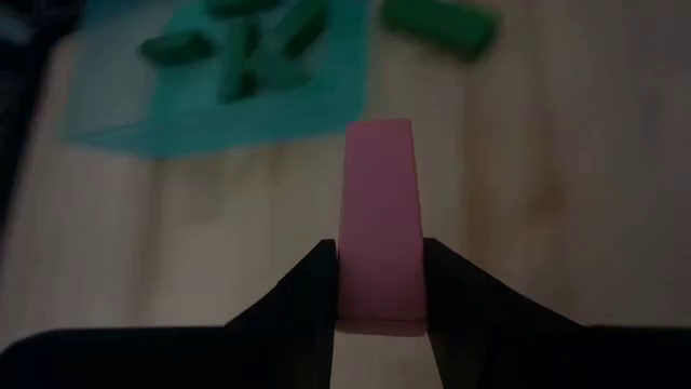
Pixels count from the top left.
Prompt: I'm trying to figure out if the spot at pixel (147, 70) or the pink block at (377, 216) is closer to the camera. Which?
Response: The pink block at (377, 216) is nearer.

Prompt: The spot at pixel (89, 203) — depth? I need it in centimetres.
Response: Close to 36.6 centimetres.

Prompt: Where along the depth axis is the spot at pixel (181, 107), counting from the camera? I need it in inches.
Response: 13.1 inches or so.

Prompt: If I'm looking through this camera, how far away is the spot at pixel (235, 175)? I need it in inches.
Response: Looks like 11.1 inches.

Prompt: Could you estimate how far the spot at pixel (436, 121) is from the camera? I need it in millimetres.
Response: 221 millimetres from the camera.

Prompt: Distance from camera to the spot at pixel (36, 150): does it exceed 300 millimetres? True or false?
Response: True

